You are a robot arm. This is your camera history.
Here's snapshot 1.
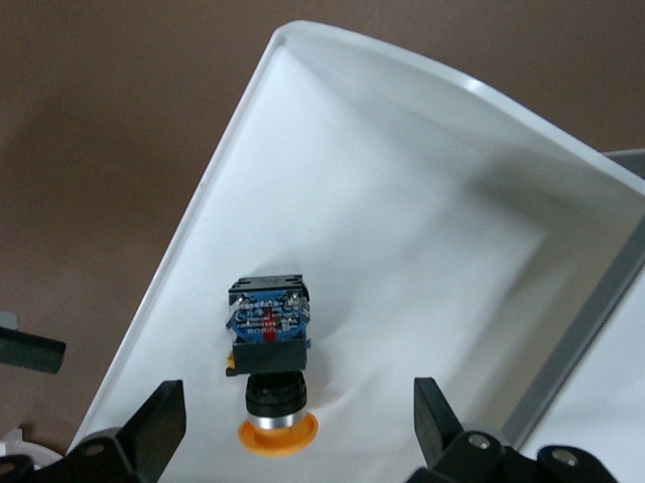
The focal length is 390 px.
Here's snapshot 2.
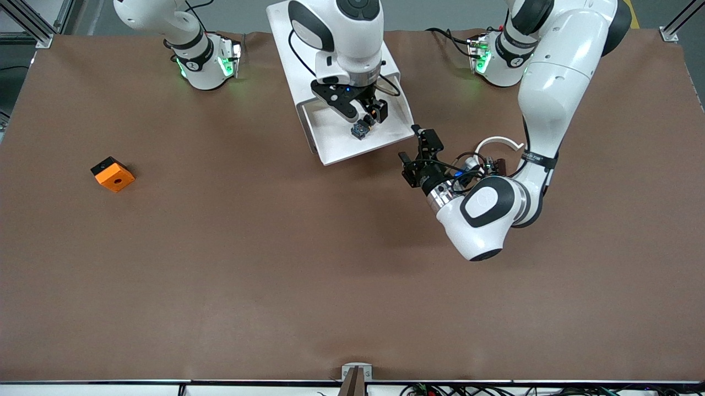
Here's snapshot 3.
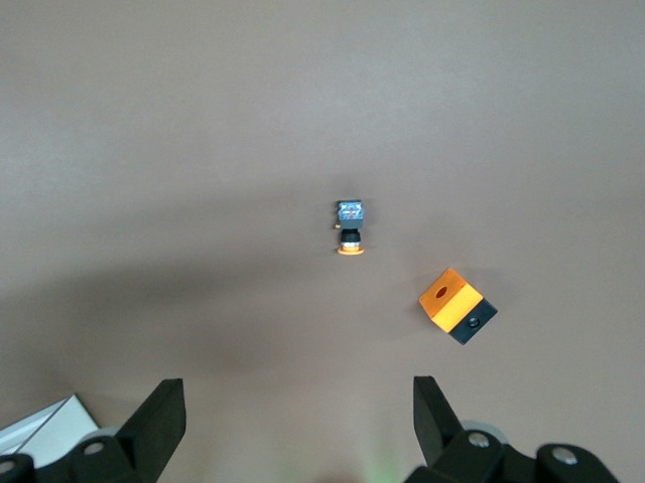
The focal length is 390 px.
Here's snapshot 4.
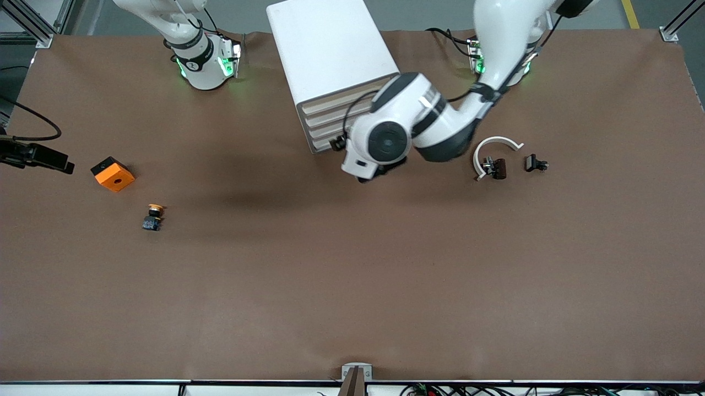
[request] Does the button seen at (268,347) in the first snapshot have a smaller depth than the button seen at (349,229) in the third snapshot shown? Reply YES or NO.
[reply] YES
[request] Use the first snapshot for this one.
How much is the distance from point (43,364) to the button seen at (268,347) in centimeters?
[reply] roughly 13.7 cm
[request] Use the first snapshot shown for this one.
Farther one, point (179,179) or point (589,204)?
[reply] point (179,179)
